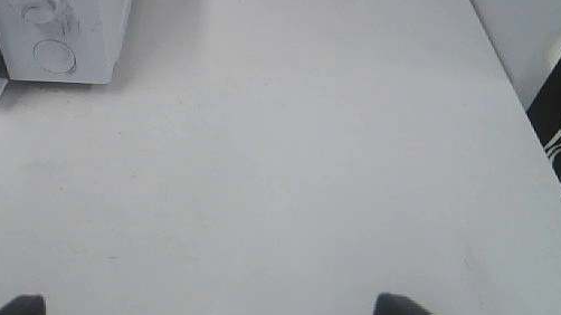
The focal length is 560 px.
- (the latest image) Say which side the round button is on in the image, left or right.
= left
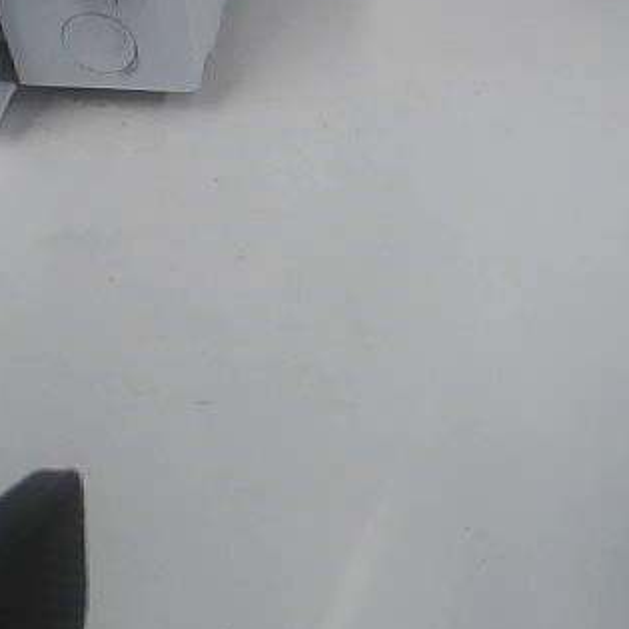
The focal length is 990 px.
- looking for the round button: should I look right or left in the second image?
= left
